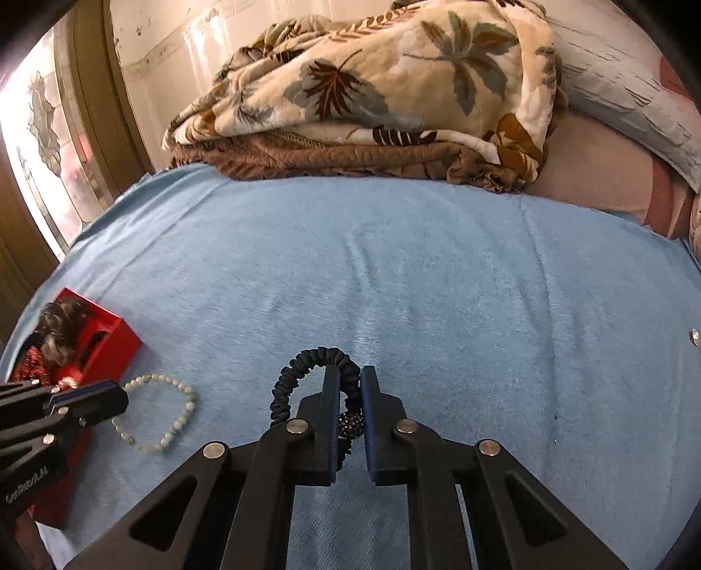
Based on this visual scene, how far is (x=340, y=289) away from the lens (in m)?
0.210

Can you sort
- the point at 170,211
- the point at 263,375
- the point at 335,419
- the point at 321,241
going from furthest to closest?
1. the point at 170,211
2. the point at 321,241
3. the point at 263,375
4. the point at 335,419

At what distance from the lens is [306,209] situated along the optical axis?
30.9 cm

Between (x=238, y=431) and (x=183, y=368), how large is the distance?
2.91 inches

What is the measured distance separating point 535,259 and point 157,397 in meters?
0.343

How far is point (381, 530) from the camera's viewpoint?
9.7cm

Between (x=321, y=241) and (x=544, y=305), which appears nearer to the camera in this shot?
(x=544, y=305)

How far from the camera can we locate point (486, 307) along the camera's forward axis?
0.178 meters

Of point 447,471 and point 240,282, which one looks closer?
point 447,471

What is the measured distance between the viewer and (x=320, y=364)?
13.3 centimetres

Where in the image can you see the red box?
(114, 347)

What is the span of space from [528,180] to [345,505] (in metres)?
0.417

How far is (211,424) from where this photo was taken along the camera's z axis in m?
0.145

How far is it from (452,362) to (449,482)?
0.110 metres

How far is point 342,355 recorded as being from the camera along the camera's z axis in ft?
0.430

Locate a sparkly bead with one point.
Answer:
(351, 423)

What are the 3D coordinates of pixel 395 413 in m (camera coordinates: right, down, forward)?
(0.018, 0.039, 0.089)

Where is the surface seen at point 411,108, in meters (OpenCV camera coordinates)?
(0.083, -0.247, 0.269)

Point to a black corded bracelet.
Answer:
(302,373)

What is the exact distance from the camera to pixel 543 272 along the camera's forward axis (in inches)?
7.57
